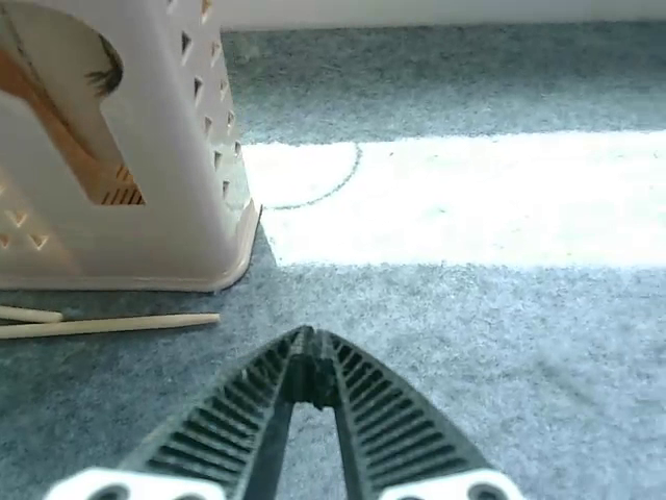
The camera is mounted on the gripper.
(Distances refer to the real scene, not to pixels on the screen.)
distance from the point at 449,350 to the point at 143,335 is roughly 13.6cm
Looking at the point at 93,230 and the point at 509,68, what sits nearer the lens is the point at 93,230.
Of the point at 491,236 and the point at 528,65, the more remote from the camera is the point at 528,65.
